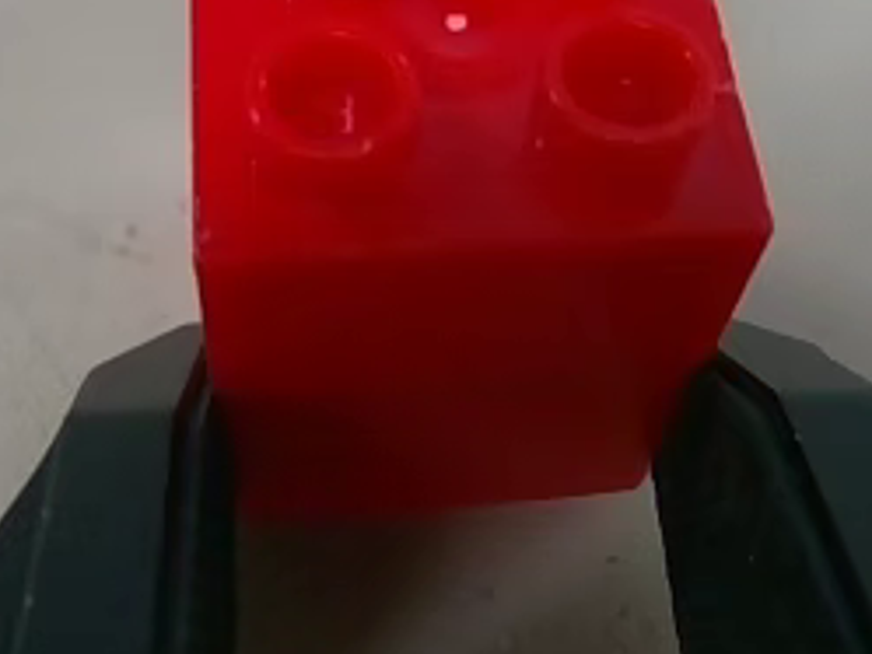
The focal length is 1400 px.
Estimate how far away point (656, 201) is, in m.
0.075
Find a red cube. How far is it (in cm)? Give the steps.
Position in the image: (485, 211)
Edges: (195, 172), (755, 150)
Size in the image = sqrt((755 - 195)^2 + (172 - 150)^2) = 560 px
Physical size ≈ 3.1 cm
Depth = focal length * physical size / size in the image = 1400 * 3.1 / 560 = 7.8 cm
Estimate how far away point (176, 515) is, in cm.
7.4
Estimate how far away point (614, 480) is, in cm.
9.2
